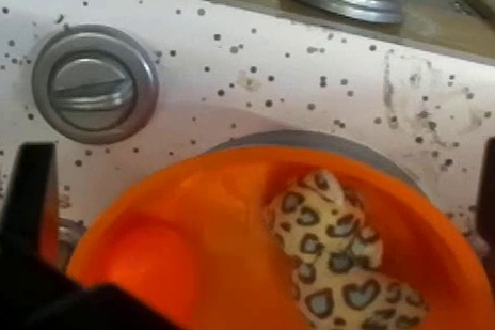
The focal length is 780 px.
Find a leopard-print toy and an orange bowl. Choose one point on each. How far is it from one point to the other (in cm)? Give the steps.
Leopard-print toy: at (348, 276), depth ≈ 28.6 cm
Orange bowl: at (227, 302), depth ≈ 34.3 cm
Difference in the image plane ≈ 4.6 cm
Depth difference = 34.3 - 28.6 = 5.7 cm
Total distance = sqrt(difference in the image plane^2 + depth difference^2) = sqrt(4.6^2 + 5.7^2) = 7.3 cm
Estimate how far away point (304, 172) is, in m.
0.295
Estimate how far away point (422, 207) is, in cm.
27.0
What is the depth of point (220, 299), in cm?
34.3
